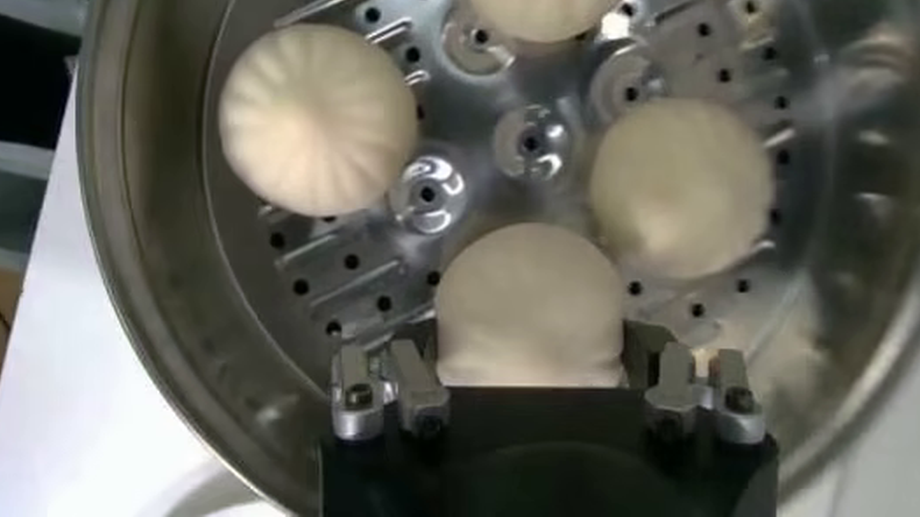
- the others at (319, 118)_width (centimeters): 7
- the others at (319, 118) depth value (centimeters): 21
